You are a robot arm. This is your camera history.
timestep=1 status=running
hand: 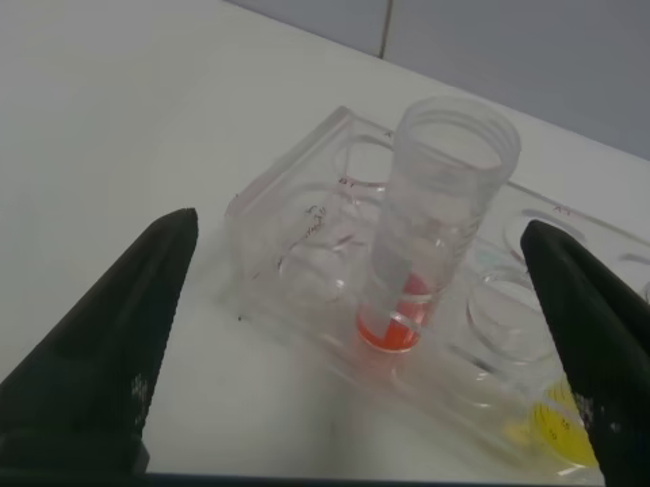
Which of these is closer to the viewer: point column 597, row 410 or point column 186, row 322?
point column 597, row 410
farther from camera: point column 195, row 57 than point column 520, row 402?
Yes.
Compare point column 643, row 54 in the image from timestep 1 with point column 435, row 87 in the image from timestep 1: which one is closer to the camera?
point column 643, row 54 in the image from timestep 1
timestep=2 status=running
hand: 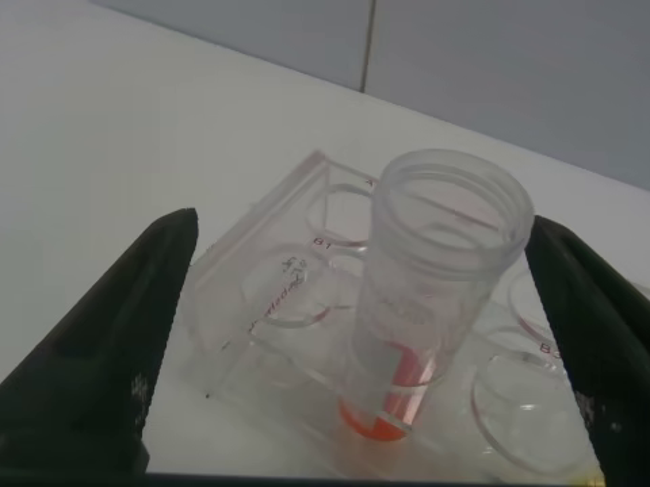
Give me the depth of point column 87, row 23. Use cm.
41.4
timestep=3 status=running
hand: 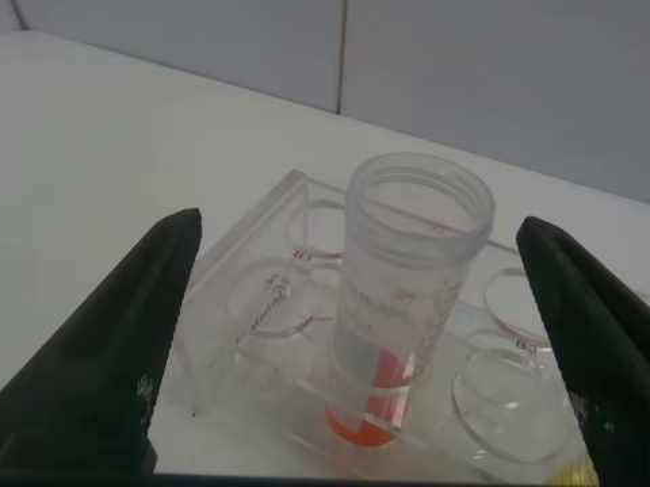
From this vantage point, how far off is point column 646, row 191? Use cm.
28.4
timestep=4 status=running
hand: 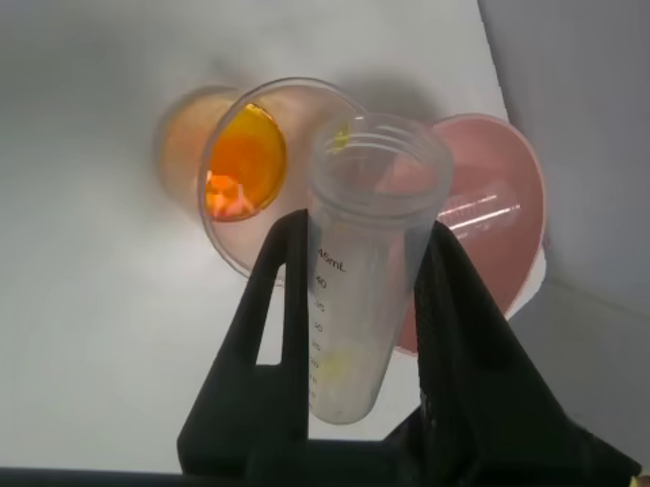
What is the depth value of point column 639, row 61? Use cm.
25.3
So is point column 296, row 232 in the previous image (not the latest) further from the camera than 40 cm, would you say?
No.
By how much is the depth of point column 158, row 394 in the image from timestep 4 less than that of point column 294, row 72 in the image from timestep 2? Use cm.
9.5
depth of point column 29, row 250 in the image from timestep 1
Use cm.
22.8
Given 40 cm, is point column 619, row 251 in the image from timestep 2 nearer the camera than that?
Yes.
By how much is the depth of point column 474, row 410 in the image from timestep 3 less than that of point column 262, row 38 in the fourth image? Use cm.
7.3
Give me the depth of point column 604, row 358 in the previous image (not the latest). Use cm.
8.4
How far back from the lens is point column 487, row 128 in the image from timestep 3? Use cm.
30.0
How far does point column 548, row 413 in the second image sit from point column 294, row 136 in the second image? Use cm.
22.5
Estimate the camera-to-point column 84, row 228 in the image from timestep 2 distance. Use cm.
24.0
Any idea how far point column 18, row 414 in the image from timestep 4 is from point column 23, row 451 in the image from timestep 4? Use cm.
2.5
